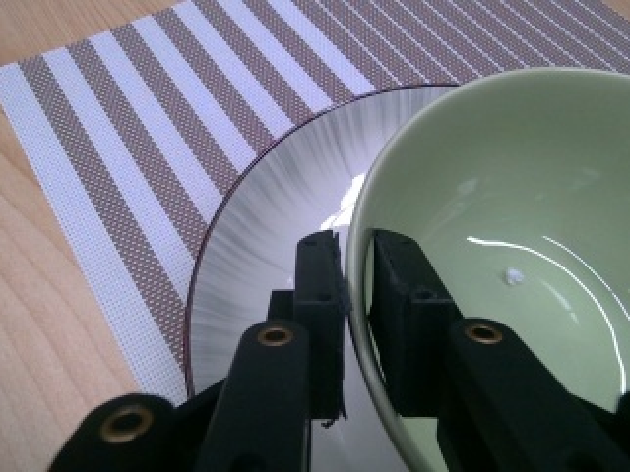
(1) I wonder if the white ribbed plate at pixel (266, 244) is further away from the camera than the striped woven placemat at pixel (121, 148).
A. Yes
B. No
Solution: B.
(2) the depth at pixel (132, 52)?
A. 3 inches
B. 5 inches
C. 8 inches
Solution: C.
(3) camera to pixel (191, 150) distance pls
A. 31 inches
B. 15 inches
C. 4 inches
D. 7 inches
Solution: D.
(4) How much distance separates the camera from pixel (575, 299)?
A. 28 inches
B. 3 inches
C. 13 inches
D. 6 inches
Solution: D.
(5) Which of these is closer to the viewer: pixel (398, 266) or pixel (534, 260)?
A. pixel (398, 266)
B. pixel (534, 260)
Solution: A.
